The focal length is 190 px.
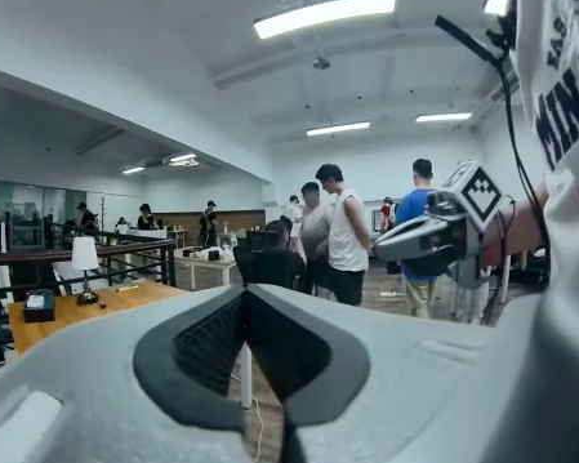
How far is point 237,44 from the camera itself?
1.871 m

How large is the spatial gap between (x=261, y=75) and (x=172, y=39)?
140.5 centimetres

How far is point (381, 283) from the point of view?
3660mm

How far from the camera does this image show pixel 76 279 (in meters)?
0.965

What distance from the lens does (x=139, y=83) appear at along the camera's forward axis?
1.225 metres

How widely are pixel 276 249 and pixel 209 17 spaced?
2.799m

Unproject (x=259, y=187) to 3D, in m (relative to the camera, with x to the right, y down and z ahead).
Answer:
(-0.827, -1.238, 5.396)

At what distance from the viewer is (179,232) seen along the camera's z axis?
5643 mm

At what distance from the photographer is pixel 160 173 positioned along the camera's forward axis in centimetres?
491.1

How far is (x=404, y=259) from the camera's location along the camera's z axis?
10.38 inches

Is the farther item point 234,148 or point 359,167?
point 359,167

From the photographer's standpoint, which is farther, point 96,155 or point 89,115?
point 96,155

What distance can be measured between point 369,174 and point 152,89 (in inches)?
193.53

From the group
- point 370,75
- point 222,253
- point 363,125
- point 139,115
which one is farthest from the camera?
point 363,125

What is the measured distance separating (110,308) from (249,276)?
1.123 meters

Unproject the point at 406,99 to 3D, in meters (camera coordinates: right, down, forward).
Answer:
(2.564, -2.531, 3.286)

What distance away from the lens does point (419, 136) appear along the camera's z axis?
445.4cm

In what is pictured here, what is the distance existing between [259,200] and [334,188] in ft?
12.318

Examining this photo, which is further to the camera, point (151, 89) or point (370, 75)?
point (370, 75)

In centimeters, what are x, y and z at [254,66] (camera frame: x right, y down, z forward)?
(-42.6, -246.6, 224.9)

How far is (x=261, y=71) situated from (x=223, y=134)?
1.195 meters

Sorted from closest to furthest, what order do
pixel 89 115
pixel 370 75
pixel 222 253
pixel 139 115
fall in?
pixel 89 115 < pixel 139 115 < pixel 222 253 < pixel 370 75

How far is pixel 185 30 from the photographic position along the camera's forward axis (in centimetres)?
140.7
